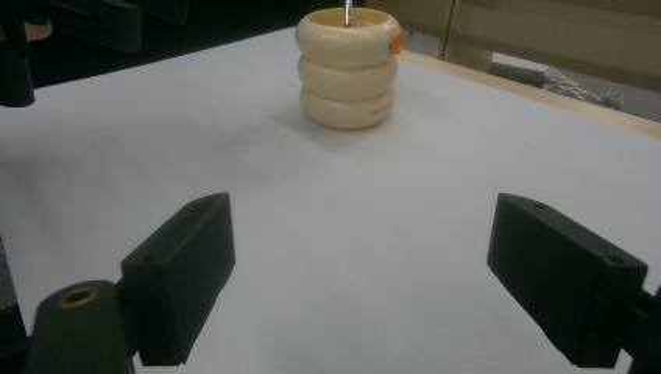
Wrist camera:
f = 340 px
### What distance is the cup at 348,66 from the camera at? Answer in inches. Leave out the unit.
12.0

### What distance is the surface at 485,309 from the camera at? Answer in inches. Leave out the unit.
7.7

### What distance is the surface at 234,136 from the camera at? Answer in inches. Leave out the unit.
13.5

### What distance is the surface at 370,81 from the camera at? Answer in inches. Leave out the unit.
12.4

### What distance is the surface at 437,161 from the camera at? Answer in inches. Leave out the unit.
12.2

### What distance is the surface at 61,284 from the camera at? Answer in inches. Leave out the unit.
8.3

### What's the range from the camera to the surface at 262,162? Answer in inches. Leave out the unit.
12.1

